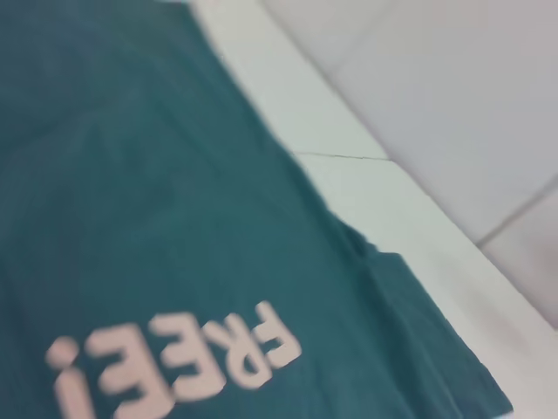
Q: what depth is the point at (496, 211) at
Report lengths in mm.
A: It's roughly 751 millimeters from the lens.
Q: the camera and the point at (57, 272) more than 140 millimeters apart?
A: yes
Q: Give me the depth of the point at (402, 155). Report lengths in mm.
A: About 827 millimeters.
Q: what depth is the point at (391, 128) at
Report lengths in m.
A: Its depth is about 0.835 meters.
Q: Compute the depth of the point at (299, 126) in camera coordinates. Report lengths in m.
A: About 0.679 meters from the camera.
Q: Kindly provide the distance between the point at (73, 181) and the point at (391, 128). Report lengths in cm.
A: 59.1 centimeters
